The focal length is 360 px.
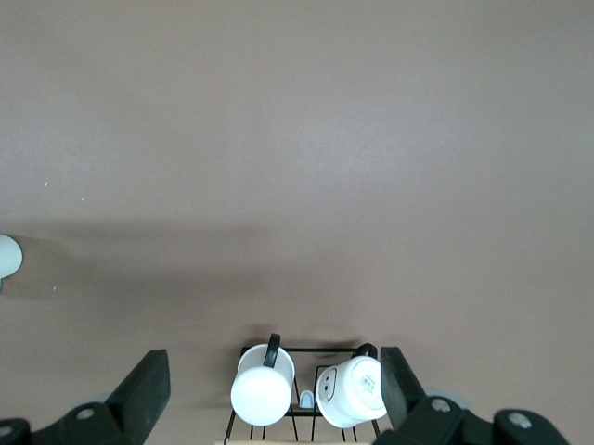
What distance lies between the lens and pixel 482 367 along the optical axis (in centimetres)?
66.6

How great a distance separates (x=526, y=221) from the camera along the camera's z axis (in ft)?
2.066

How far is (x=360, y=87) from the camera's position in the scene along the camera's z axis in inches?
23.53

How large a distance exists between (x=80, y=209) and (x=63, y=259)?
96 millimetres

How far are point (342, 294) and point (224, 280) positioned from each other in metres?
0.213

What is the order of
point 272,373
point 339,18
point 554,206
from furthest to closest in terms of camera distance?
point 554,206 > point 339,18 > point 272,373

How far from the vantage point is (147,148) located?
61.0cm

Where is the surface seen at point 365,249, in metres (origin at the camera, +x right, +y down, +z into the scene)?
(0.116, 0.046, 0.635)

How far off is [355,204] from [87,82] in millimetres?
496

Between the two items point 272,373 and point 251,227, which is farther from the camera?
point 251,227

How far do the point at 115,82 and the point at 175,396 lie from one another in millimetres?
571

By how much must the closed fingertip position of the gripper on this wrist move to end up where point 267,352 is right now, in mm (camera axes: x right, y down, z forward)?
(-36, 133, 372)

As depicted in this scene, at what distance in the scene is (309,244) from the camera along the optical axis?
633mm

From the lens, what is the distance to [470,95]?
0.600 m

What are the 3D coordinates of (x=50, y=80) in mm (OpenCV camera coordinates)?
(-415, -240, 593)

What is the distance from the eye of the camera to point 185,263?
0.637 m

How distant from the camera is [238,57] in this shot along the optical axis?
590mm

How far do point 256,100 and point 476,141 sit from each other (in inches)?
14.98

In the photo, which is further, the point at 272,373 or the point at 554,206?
the point at 554,206

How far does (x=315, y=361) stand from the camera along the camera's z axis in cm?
66.0

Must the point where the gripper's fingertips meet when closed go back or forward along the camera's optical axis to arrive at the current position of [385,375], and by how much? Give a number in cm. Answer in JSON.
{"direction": "back", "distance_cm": 2.3}

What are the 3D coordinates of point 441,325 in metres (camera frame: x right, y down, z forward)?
(0.260, 0.187, 0.655)

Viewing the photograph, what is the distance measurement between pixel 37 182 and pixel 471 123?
0.752 metres

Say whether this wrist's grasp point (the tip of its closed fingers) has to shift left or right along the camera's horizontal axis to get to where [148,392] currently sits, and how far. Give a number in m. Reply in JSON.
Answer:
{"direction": "left", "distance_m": 0.044}

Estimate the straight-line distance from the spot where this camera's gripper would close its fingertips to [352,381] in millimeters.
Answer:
390

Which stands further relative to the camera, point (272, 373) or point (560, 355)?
point (560, 355)

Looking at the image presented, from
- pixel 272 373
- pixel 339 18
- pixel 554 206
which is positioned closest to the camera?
pixel 272 373
